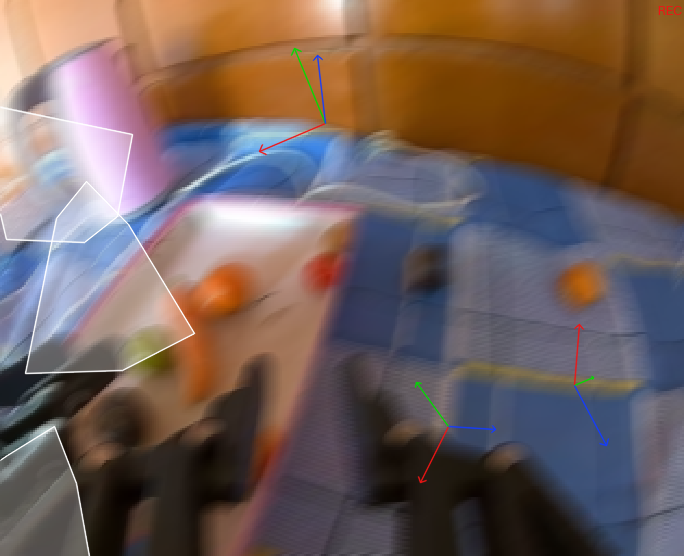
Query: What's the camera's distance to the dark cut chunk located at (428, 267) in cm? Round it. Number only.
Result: 25
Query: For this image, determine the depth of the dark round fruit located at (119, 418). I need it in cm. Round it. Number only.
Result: 17
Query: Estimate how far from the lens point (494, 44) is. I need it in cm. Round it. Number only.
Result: 32
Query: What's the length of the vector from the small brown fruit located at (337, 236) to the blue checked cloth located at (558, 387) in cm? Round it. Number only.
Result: 22
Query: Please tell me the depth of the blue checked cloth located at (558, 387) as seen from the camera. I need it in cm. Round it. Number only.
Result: 20
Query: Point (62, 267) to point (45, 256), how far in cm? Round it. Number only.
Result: 8
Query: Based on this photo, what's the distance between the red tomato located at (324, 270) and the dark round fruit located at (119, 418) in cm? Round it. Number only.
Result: 18
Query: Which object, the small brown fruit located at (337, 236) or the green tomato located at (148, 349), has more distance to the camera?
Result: small brown fruit
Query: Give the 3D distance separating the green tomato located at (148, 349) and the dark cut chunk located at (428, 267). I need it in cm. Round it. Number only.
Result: 21
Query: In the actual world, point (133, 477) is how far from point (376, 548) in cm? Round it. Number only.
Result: 14
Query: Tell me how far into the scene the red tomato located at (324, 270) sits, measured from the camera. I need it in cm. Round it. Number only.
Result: 26
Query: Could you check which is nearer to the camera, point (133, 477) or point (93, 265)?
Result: point (133, 477)
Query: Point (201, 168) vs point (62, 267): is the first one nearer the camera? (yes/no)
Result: no
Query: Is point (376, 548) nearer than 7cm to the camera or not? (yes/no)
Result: no
